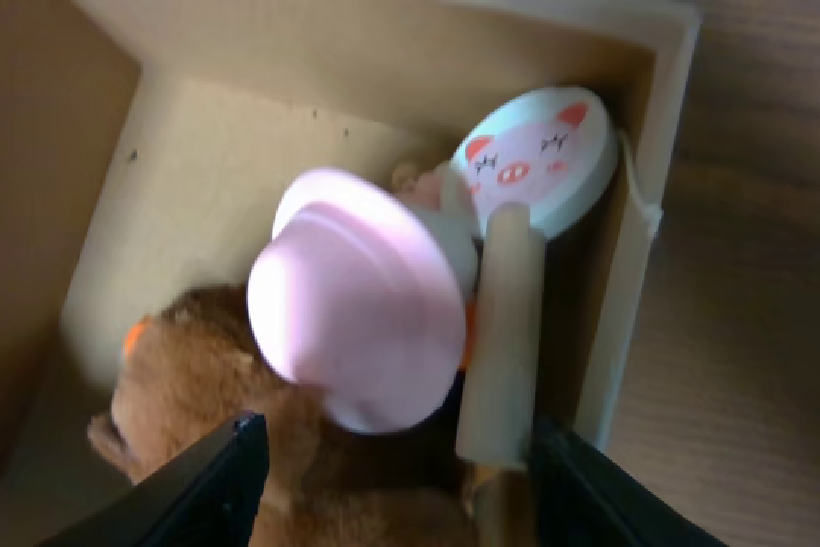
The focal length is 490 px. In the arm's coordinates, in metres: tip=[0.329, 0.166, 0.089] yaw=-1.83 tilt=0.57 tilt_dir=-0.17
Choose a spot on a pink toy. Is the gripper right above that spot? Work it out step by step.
Pink toy: pixel (356, 294)
Where the gripper would land: (396, 438)
Offset right in the image ≈ -0.009 m
Offset up in the image ≈ 0.032 m
Image right, in the arm's axes = (cos(yaw), sin(yaw)) = (cos(-1.83), sin(-1.83)) = (-0.256, -0.967)
Image up, in the arm's axes = (-sin(yaw), cos(yaw)) = (0.967, -0.256)
Move = offset right * image right + offset up * image up = -0.009 * (-0.256, -0.967) + 0.032 * (0.967, -0.256) = (0.033, 0.001) m
Target = tip + move = (0.329, 0.166) + (0.033, 0.001) = (0.362, 0.167) m
Length of the move = sqrt(0.033^2 + 0.001^2) = 0.033 m
Lined up (within 0.02 m)? 0.033 >= 0.02, so no
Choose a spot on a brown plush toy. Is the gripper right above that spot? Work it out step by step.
Brown plush toy: pixel (362, 491)
Where the gripper would land: (396, 438)
Offset right in the image ≈ -0.009 m
Offset up in the image ≈ -0.014 m
Image right, in the arm's axes = (cos(yaw), sin(yaw)) = (cos(-1.83), sin(-1.83)) = (-0.256, -0.967)
Image up, in the arm's axes = (-sin(yaw), cos(yaw)) = (0.967, -0.256)
Move = offset right * image right + offset up * image up = -0.009 * (-0.256, -0.967) + (-0.014) * (0.967, -0.256) = (-0.011, 0.012) m
Target = tip + move = (0.329, 0.166) + (-0.011, 0.012) = (0.318, 0.178) m
Length of the move = sqrt((-0.011)^2 + 0.012^2) = 0.016 m
Lined up (within 0.02 m)? 0.016 < 0.02, so yes
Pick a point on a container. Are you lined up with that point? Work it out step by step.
Container: pixel (126, 119)
Where the gripper would land: (396, 438)
Offset right in the image ≈ -0.120 m
Offset up in the image ≈ 0.113 m
Image right, in the arm's axes = (cos(yaw), sin(yaw)) = (cos(-1.83), sin(-1.83)) = (-0.256, -0.967)
Image up, in the arm's axes = (-sin(yaw), cos(yaw)) = (0.967, -0.256)
Move = offset right * image right + offset up * image up = -0.120 * (-0.256, -0.967) + 0.113 * (0.967, -0.256) = (0.140, 0.087) m
Target = tip + move = (0.329, 0.166) + (0.140, 0.087) = (0.469, 0.253) m
Length of the move = sqrt(0.140^2 + 0.087^2) = 0.165 m
Lined up (within 0.02 m)? 0.165 >= 0.02, so no
